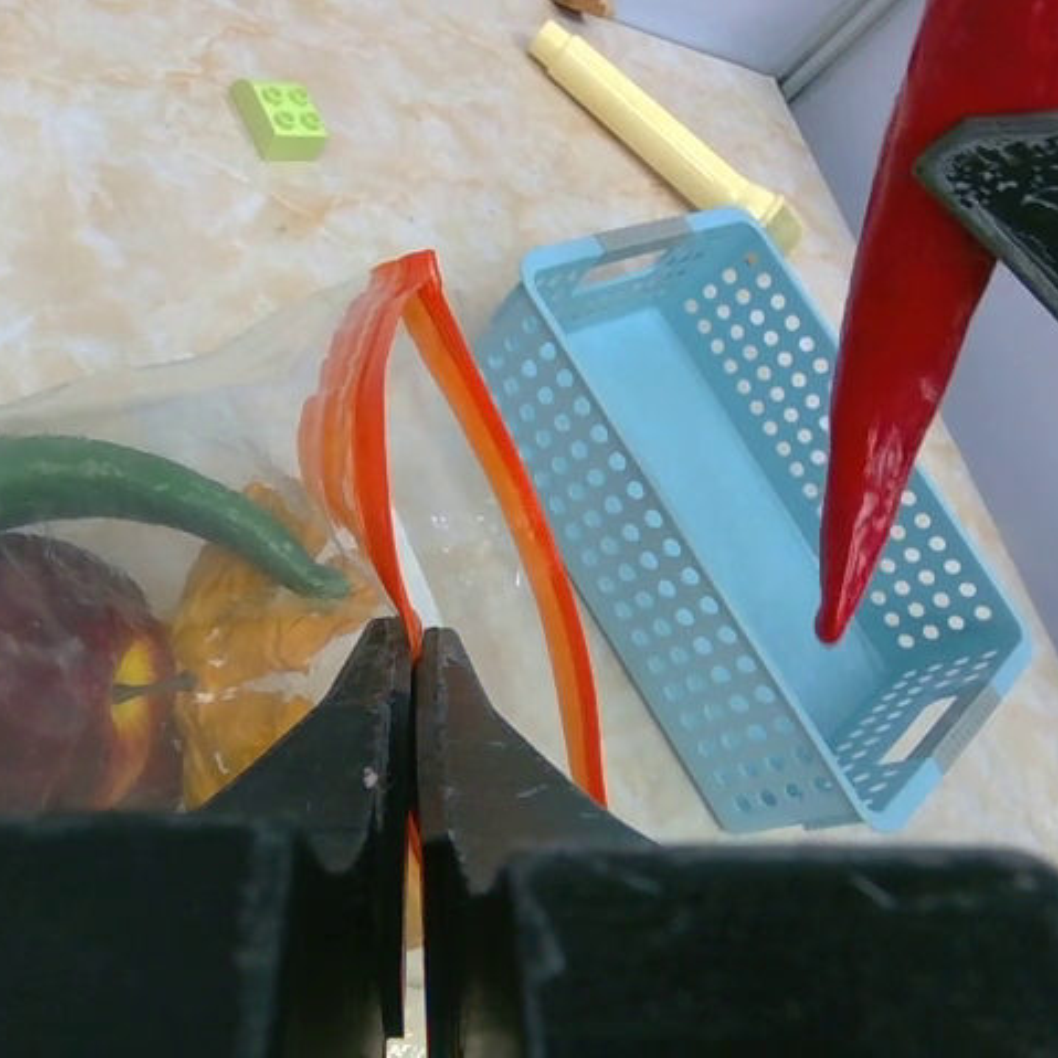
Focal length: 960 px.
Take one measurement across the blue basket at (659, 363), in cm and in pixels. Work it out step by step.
Physical size ≈ 29.5 cm
Edges: (578, 241), (920, 803)
Size in the image = √((920 − 578)² + (803 − 241)²) = 658 px
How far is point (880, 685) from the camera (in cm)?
55.4
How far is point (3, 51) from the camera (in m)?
0.442
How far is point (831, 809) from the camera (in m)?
0.400
